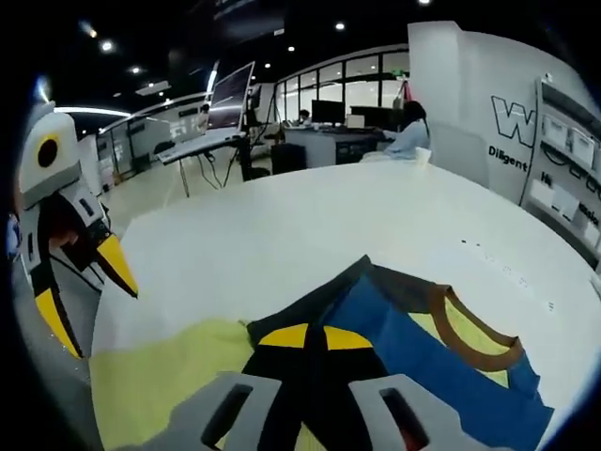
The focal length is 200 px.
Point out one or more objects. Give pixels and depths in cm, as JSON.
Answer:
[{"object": "blue panel", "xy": [423, 351], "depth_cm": 13.1}, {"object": "seated person", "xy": [408, 132], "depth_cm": 156.4}]

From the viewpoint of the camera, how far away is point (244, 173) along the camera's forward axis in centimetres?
75.4

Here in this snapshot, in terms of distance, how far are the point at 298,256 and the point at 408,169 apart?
626 mm

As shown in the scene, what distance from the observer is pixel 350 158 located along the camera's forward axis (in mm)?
2080

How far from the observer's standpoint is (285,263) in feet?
0.794

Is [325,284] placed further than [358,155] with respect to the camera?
No

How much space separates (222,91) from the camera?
0.555 metres

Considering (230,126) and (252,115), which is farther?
(252,115)

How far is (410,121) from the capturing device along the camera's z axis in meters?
1.619

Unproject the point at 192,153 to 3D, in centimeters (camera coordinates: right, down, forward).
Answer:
(-32.6, -22.7, 44.5)

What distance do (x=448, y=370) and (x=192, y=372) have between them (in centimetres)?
21.6

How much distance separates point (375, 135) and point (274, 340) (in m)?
2.425

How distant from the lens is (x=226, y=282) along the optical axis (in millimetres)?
214

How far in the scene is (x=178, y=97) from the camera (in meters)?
3.665

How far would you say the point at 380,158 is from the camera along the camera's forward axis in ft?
5.712

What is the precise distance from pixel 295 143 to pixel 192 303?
266.4 centimetres

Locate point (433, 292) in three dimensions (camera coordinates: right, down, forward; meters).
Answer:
(0.137, 0.064, 0.187)

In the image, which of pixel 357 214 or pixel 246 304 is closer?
pixel 246 304
